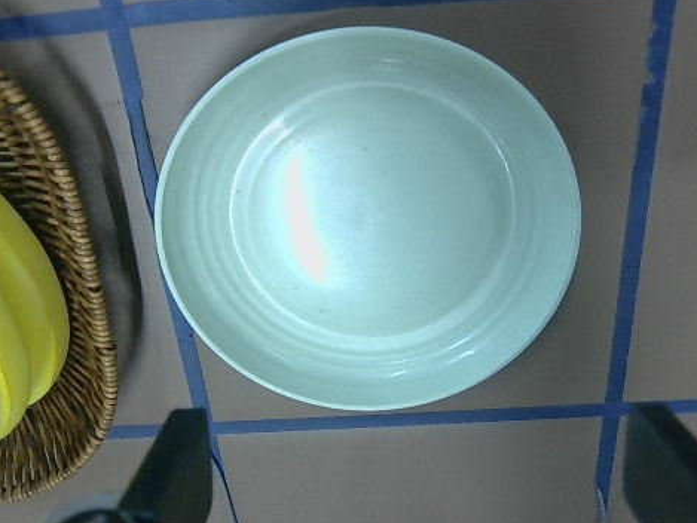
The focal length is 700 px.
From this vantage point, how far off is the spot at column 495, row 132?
31.1 cm.
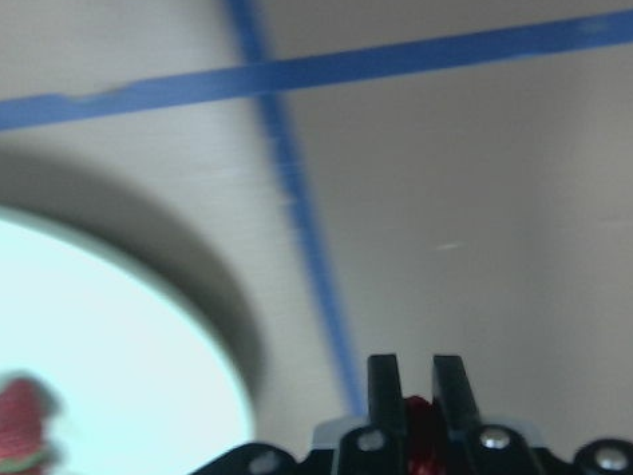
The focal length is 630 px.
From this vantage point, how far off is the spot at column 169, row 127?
20.1 cm.
